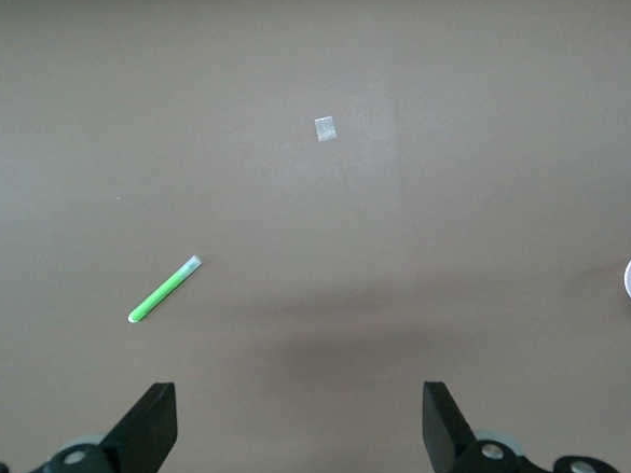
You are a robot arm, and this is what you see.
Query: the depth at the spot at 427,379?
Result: About 58 centimeters.
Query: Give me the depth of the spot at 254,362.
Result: About 60 centimeters.
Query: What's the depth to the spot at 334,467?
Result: About 60 centimeters.
